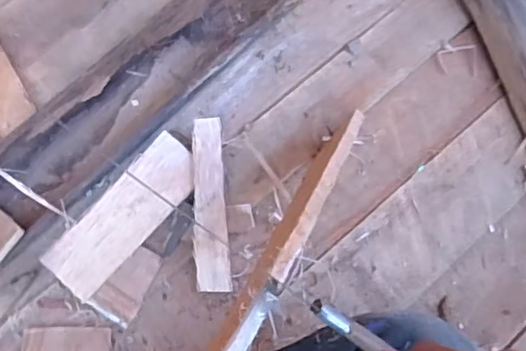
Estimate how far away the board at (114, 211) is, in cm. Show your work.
Edges: (189, 150), (61, 284)
Physical size ≈ 18.0 cm
Apparent size = √((189 − 61)² + (284 − 150)²) = 185 px
Focal length ≈ 600 px
Distance from the camera = focal length × physical size ÷ apparent size = 600 × 18.0 ÷ 185 = 58.4 cm
